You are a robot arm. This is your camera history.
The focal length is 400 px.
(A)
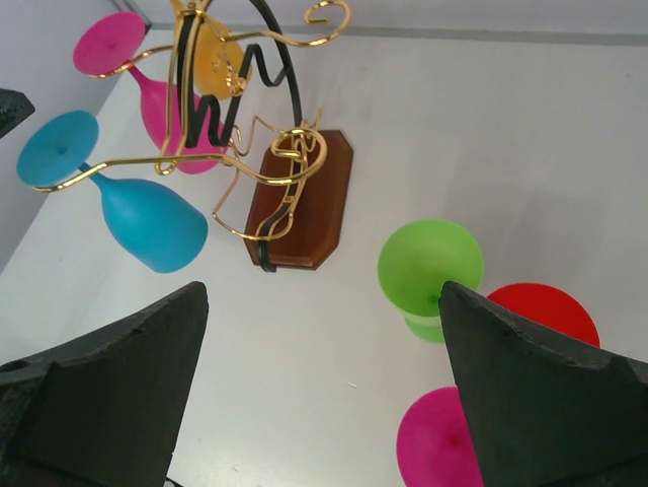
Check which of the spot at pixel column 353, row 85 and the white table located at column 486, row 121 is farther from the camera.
The spot at pixel column 353, row 85

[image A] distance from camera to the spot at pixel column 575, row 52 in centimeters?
54.5 centimetres

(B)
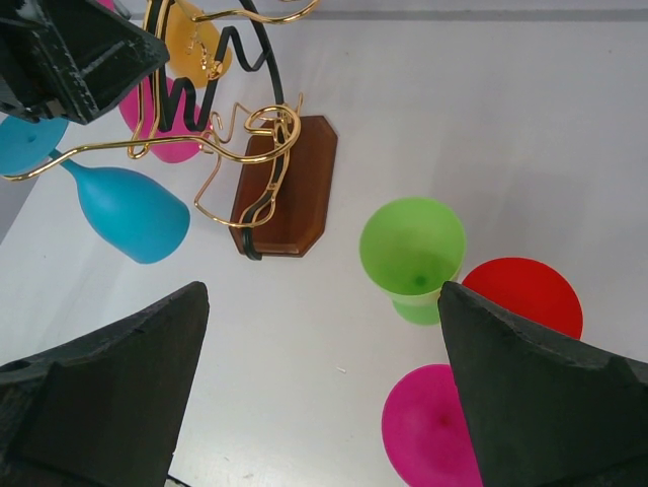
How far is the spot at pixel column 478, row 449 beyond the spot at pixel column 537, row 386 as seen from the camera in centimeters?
3.1 centimetres

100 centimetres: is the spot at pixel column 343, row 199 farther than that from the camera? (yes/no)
No

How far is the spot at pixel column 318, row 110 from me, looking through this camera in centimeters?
60.1 centimetres

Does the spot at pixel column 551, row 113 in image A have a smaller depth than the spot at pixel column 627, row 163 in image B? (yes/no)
No

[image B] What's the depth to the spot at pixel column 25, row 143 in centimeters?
30.6 centimetres

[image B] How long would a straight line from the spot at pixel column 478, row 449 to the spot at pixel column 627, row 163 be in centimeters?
47.8 centimetres

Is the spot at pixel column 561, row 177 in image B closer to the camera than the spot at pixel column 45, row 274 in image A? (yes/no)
Yes

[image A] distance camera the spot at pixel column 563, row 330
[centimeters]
28.6 centimetres

